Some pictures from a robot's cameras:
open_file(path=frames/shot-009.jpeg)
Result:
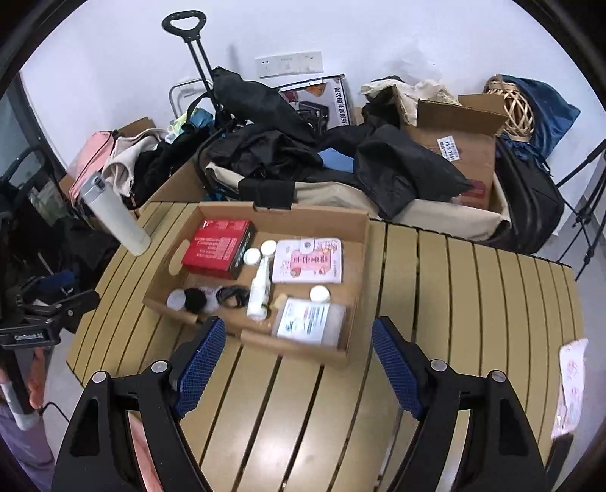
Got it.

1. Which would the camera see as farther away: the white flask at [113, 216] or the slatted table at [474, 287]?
My answer is the white flask.
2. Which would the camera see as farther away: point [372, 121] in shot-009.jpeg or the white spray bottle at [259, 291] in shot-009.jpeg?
That's point [372, 121] in shot-009.jpeg.
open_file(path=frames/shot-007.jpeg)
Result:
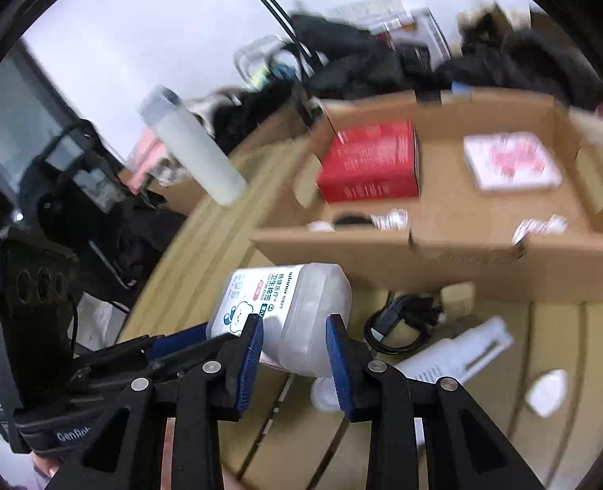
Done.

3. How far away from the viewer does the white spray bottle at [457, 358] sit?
11 cm from the camera.
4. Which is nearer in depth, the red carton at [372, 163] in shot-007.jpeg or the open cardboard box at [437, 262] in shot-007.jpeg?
The open cardboard box, by the look of it.
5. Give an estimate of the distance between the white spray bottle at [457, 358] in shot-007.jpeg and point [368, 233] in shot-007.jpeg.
That's roughly 9 cm.
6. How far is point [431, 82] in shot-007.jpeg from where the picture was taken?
Roughly 35 cm from the viewpoint.
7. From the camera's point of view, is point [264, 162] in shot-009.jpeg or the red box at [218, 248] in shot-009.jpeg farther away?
Point [264, 162] in shot-009.jpeg is further away.
